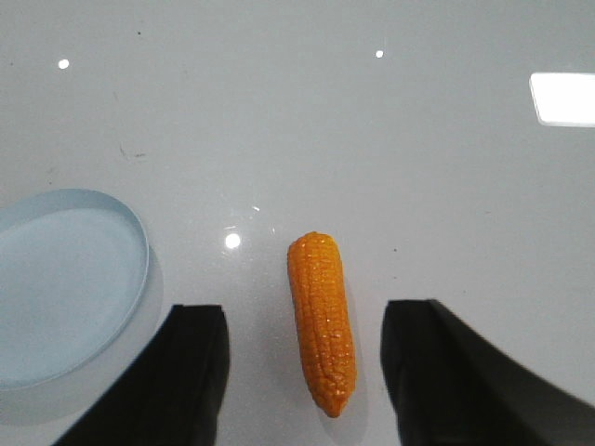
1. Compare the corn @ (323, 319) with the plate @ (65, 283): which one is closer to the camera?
The corn.
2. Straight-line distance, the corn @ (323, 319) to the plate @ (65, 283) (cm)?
Approx. 23.3 cm.
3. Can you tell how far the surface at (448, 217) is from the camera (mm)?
Approx. 415 mm.
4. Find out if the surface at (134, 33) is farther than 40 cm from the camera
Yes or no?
Yes.
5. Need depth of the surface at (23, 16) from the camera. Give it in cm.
Approx. 63.8 cm.
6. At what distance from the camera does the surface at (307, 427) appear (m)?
Approx. 0.328 m.
